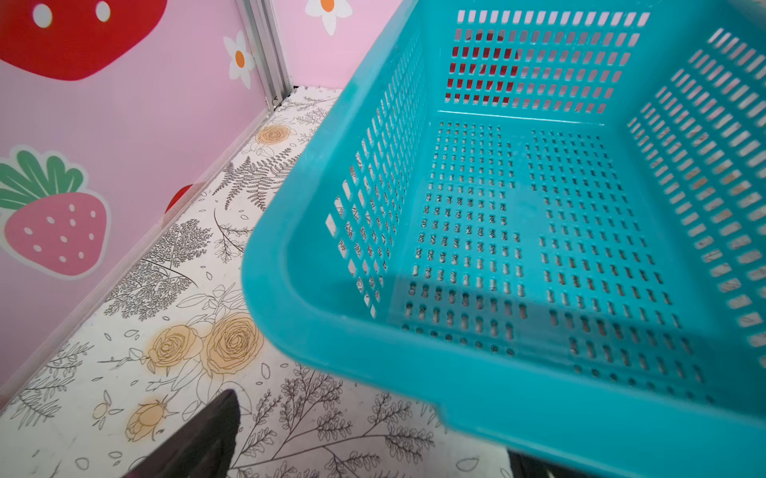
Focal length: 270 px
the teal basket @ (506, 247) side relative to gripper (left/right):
Right
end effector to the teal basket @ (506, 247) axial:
0.12 m
